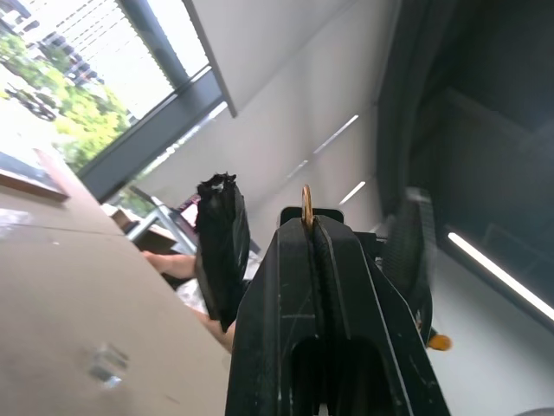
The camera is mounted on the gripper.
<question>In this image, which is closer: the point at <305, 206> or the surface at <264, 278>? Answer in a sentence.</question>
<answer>The closer one is the surface at <264, 278>.</answer>
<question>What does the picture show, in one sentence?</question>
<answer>It shows a black gripper seen close up in a tilted room, with a pale tan surface and a bright window to the left.</answer>
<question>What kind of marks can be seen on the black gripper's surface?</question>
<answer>It has thin, pale scratches and scuffs.</answer>
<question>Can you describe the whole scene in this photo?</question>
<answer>A tilted indoor view shows a black gripper pointing into a room, above a pale tan surface. Someone's hand and arm can be seen behind a dark, crumpled-topped object. There is a bright window with greenery outside at the upper left, and glowing strip lights elsewhere.</answer>
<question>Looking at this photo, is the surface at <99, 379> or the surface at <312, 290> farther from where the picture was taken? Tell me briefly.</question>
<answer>The surface at <99, 379>.</answer>
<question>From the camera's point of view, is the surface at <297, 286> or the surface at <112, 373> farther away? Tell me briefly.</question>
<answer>Probably the surface at <112, 373>.</answer>
